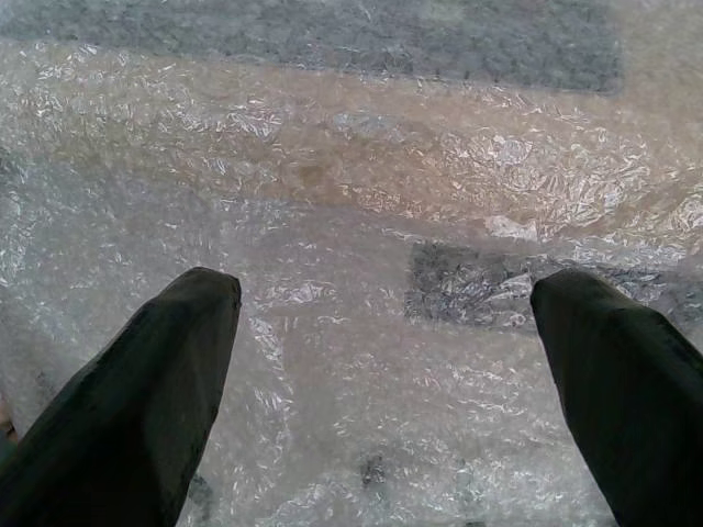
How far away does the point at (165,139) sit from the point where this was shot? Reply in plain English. 0.188 metres.
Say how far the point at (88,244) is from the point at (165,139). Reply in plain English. It comes to 0.075 metres.
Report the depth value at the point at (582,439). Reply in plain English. It's 0.082 metres away.
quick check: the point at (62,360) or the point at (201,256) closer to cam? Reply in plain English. It looks like the point at (201,256) is nearer.
